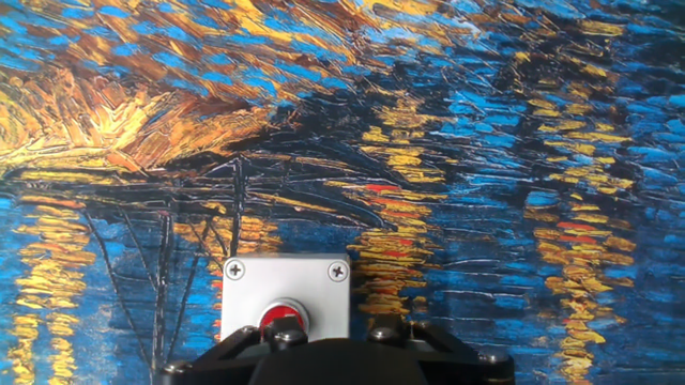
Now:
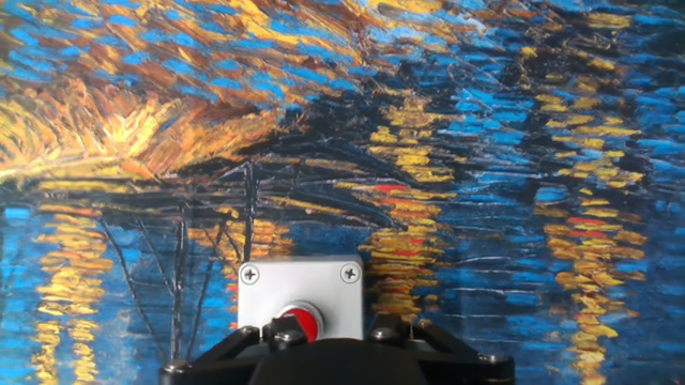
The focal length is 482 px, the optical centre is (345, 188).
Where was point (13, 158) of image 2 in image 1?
out of view
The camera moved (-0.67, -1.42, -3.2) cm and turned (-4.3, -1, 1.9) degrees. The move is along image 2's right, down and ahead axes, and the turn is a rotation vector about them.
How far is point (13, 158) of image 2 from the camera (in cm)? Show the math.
Match in image 1: out of view, so can't triangulate
Estimated depth ≈ 37.7 cm
